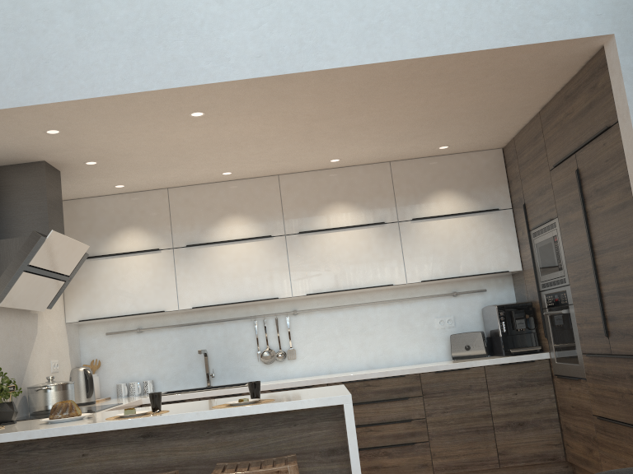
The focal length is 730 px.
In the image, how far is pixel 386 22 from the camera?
11.8 feet

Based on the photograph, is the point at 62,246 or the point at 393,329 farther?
the point at 393,329

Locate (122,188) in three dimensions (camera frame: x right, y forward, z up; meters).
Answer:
(-1.45, 5.41, 0.37)

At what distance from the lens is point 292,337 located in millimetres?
5743

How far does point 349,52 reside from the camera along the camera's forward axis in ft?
11.7

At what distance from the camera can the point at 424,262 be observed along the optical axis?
552cm

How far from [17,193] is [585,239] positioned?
3.40 m

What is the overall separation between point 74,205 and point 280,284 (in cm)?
171

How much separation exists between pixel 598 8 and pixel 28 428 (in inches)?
135

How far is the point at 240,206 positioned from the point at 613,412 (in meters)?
2.91

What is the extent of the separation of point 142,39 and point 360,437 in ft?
9.94

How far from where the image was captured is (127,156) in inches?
181

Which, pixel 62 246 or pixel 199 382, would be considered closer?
pixel 62 246

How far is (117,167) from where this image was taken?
4829 millimetres

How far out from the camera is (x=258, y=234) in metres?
5.54

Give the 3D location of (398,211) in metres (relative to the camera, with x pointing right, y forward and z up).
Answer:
(0.62, 5.57, 0.19)

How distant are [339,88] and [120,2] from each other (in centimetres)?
119

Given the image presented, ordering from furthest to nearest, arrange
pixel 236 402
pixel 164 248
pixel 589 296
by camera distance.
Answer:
pixel 164 248 > pixel 589 296 > pixel 236 402

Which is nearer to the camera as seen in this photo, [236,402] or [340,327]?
[236,402]

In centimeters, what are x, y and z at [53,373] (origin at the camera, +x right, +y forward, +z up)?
(-185, 507, -96)

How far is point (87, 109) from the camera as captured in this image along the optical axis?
3682 mm

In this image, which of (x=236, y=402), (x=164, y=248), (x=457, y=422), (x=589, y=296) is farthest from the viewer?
(x=164, y=248)

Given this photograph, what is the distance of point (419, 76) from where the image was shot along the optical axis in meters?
3.83
